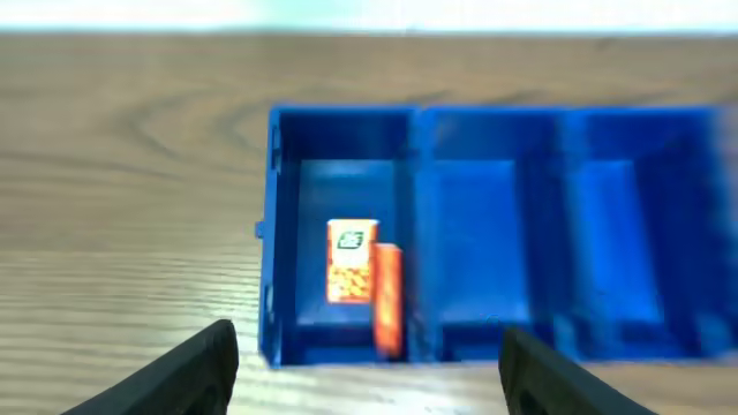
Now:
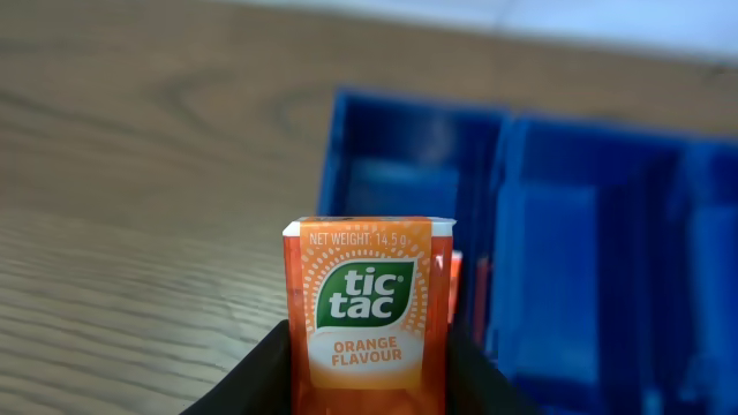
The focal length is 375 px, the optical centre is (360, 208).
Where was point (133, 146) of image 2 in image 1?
[96, 176]
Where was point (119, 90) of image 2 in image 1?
[74, 126]
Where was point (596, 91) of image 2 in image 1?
[505, 73]
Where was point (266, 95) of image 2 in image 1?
[214, 113]
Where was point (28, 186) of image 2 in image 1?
[0, 225]
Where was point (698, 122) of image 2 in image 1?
[591, 91]
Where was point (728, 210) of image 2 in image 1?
[618, 163]
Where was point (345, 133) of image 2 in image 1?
[282, 141]
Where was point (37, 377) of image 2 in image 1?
[38, 395]
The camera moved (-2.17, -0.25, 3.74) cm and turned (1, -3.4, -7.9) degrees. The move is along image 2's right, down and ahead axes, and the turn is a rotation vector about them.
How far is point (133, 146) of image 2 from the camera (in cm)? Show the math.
Same point in image 1: (96, 176)
Lens distortion: small
Without the rotation = (96, 176) rotated by (-1, 3.4, 7.9) degrees = (134, 151)
Parallax in y = 151 - 146 = 5 px, too small to triangulate
Estimated depth ≈ 28.3 cm
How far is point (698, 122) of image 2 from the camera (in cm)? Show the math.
Same point in image 1: (591, 91)
Lens distortion: small
Without the rotation = (591, 91) rotated by (-1, 3.4, 7.9) degrees = (636, 129)
Parallax in x = 636 - 698 = -62 px
Pixels from centre = 636 - 360 = 276 px
Depth = (focal length · move right - pixels from centre · move ahead) / parallax = (375 · (-2.17) - 276 · 3.74) / (-62) = (-813.75 - 1032.24) / (-62) = -1845.99 / (-62) = 29.8 cm
